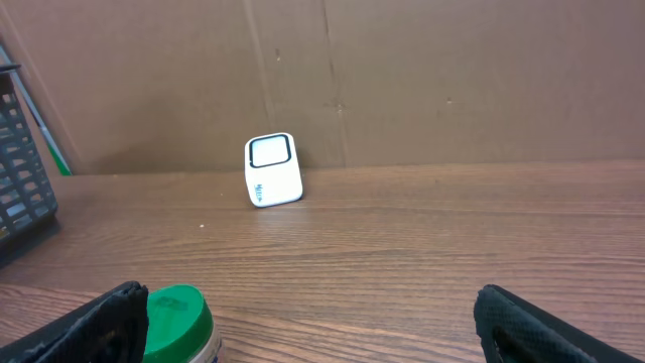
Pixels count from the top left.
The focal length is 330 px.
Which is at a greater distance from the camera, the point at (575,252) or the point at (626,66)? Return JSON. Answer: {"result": "point at (626,66)"}
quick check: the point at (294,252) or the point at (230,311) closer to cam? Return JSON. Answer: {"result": "point at (230,311)"}
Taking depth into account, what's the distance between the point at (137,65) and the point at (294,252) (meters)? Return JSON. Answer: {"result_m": 0.567}
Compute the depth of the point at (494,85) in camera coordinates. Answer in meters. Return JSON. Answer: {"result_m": 0.518}
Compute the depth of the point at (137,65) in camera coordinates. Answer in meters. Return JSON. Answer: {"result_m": 0.700}
